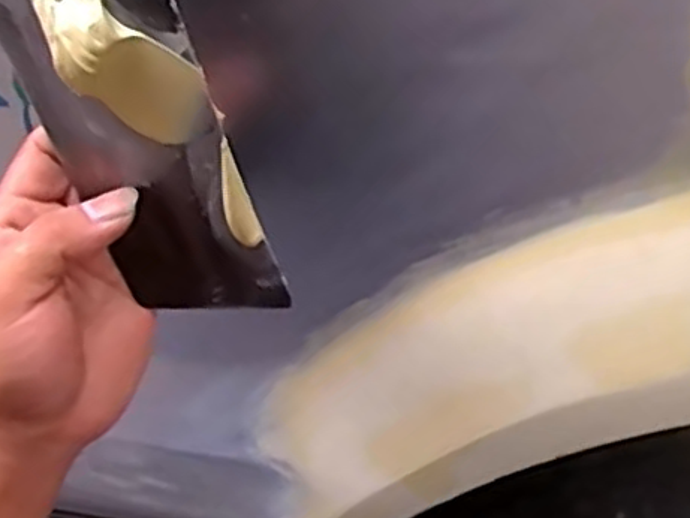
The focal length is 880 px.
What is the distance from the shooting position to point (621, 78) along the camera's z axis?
30.3 centimetres

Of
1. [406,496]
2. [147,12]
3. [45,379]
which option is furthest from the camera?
[406,496]

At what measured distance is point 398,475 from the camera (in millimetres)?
433

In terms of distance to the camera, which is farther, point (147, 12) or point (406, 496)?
point (406, 496)

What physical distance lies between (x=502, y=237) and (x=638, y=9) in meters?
0.103

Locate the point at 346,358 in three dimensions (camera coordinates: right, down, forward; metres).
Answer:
(0.001, 0.048, 0.427)

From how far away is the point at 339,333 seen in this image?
42.0cm

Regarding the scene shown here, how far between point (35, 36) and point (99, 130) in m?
0.038

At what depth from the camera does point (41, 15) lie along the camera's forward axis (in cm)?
28.4

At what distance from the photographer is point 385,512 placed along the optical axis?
45.4cm

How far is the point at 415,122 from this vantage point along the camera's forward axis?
33.3cm

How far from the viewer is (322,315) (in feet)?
1.369

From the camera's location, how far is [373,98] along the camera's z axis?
0.331 m

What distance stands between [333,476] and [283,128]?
0.195m

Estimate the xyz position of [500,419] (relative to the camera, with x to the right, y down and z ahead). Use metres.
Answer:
(0.068, 0.070, 0.386)

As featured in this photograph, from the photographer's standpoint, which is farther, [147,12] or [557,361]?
[557,361]

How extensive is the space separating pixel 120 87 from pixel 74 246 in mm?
59

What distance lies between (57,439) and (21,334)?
0.176 ft

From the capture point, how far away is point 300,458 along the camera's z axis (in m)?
0.468

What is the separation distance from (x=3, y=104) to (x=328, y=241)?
0.148m

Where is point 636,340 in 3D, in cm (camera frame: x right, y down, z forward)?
(11.3, 3.2, 34.5)

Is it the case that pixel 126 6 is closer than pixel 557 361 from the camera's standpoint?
Yes

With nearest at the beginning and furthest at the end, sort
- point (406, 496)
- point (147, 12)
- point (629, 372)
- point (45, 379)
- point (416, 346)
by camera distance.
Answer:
point (147, 12) → point (45, 379) → point (629, 372) → point (416, 346) → point (406, 496)
